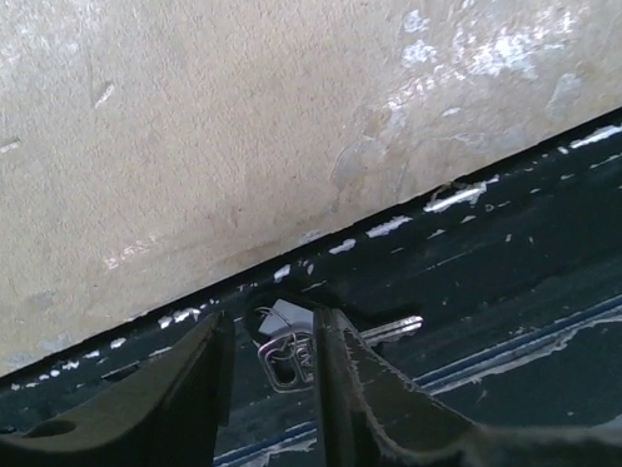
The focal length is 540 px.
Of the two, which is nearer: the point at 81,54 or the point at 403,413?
the point at 403,413

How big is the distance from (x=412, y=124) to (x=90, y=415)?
11.1cm

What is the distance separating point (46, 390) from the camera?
17.5 cm

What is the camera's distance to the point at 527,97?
5.92 inches

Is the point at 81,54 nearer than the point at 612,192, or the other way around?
the point at 81,54

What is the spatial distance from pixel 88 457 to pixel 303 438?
0.158 m

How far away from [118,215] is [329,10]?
0.267ft

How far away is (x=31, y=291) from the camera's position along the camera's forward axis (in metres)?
0.162

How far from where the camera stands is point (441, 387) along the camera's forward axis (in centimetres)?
18.5

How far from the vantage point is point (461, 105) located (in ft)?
0.491

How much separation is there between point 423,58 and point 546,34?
0.110 feet

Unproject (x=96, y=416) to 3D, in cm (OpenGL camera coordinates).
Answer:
(-3.1, -2.6, -7.6)

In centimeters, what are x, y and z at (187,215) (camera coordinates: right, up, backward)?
(-3.6, 0.5, -15.6)

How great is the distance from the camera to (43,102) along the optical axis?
138 millimetres

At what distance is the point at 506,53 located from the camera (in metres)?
0.144

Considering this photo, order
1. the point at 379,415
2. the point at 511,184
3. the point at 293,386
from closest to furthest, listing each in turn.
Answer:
the point at 379,415
the point at 511,184
the point at 293,386

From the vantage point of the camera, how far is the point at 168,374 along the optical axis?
95 millimetres

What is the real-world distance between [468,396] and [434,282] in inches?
1.84

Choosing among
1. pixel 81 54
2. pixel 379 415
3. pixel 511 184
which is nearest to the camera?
pixel 379 415

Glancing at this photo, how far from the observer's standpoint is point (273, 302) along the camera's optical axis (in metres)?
0.168

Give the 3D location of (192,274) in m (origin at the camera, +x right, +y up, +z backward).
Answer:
(-0.037, -0.013, -0.165)

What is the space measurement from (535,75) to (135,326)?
14.0 centimetres

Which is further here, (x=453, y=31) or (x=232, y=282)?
(x=232, y=282)
